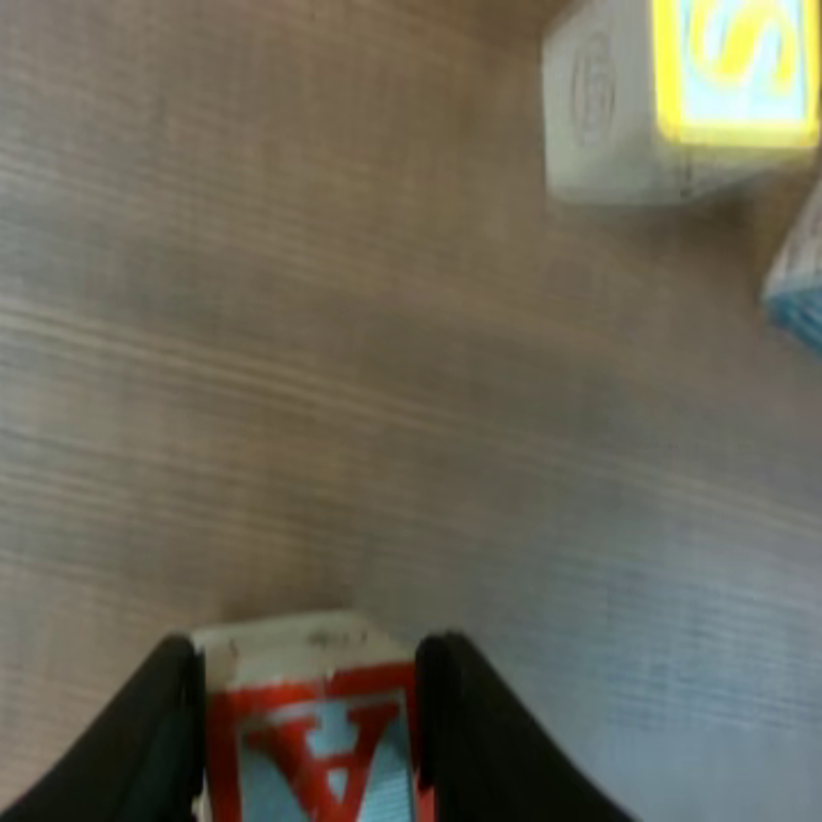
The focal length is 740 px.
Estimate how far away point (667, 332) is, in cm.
14.5
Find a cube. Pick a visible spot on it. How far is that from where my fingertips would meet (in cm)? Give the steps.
Where the fingertips would meet: pixel (309, 675), depth ≈ 9.5 cm
Cube: pixel (683, 78), depth ≈ 10.9 cm
Forward = object depth - fingertip depth = 10.9 - 9.5 = 1.4 cm
Right of the fingertips ≈ 5.5 cm
Down from the fingertips ≈ -8.3 cm
Total distance = √(forward² + right² + down²) = √(1.4² + 5.5² + (-8.3)²) = 10.1 cm
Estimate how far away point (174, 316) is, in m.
0.123
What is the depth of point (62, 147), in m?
0.120
